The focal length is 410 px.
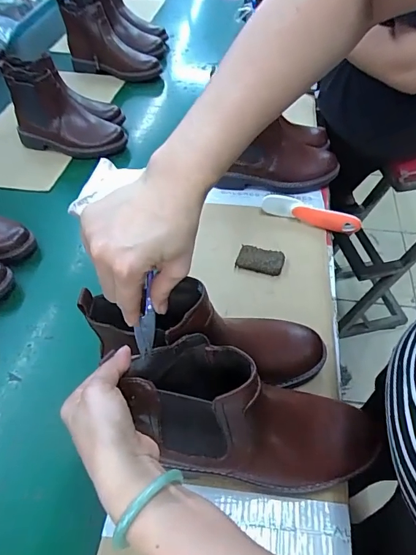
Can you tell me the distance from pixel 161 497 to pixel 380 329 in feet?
4.254

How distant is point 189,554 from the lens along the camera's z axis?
0.246m

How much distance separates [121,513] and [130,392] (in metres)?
0.102

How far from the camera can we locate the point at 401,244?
1.717m

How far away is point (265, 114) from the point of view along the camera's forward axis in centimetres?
30.8

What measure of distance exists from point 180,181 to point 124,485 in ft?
0.703

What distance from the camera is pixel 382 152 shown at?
2.978 ft

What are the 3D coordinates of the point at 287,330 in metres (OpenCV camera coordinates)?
(0.100, 0.066, 0.510)

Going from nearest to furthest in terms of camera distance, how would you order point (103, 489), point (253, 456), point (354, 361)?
1. point (103, 489)
2. point (253, 456)
3. point (354, 361)

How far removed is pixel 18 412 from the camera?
0.533 metres

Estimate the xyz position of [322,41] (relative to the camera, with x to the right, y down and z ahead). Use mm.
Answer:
(84, -172, 296)

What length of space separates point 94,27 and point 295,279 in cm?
86.7

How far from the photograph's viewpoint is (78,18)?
3.374ft

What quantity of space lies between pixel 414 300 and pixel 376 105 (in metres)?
0.935

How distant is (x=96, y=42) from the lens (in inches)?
41.67

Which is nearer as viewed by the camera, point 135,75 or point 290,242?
point 290,242

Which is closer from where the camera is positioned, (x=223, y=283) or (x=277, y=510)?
(x=277, y=510)

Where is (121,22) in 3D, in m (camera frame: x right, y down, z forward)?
(-0.234, -0.690, 1.113)

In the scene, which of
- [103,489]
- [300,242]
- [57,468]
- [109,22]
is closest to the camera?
[103,489]

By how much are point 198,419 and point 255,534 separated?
0.473 ft

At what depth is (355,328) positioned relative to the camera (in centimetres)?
141.7

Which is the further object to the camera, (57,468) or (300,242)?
(300,242)

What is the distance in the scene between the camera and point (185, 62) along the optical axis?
120.1cm
